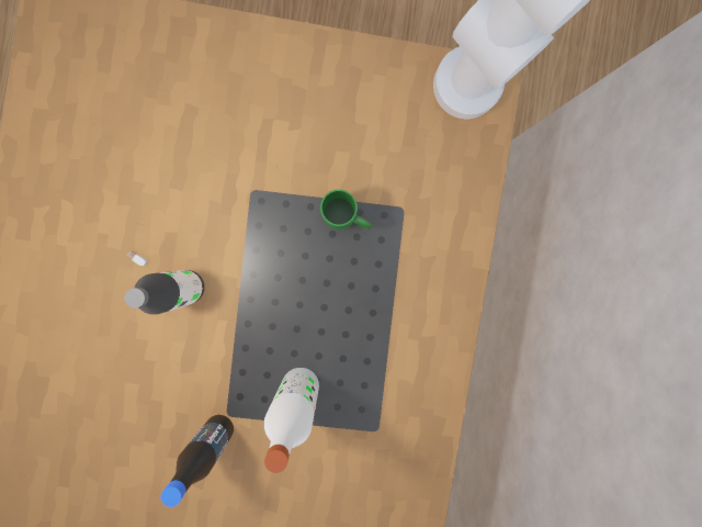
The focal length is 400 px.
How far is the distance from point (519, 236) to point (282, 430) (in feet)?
2.830

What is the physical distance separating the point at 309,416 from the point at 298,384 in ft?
0.293

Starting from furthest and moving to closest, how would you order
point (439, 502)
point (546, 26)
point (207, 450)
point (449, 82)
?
point (439, 502)
point (449, 82)
point (207, 450)
point (546, 26)

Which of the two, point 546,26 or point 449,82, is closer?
point 546,26

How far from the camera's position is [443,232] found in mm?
825

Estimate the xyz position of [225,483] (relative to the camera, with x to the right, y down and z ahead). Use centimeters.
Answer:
(-25.8, 45.2, 82.7)

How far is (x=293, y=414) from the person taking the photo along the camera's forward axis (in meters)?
0.613

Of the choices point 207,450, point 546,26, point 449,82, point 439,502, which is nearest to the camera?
point 546,26

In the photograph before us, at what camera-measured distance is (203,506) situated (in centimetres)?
82.7

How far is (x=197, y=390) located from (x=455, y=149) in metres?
0.720

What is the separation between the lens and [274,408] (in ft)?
2.057

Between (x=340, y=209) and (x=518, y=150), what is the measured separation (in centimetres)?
73.3

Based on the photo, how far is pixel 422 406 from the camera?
32.74 inches

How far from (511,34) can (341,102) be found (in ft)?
1.148

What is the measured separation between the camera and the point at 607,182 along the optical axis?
2.565ft

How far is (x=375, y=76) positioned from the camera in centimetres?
81.5

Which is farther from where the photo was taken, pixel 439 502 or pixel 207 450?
pixel 439 502

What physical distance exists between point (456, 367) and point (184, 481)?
0.534 m

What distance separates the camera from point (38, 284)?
31.91 inches

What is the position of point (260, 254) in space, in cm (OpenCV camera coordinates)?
(-18.4, -1.9, 81.5)

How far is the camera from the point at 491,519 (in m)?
1.022

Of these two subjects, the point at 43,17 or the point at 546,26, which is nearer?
the point at 546,26

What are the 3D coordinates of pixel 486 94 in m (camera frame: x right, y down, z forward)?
(0.265, -0.329, 0.786)
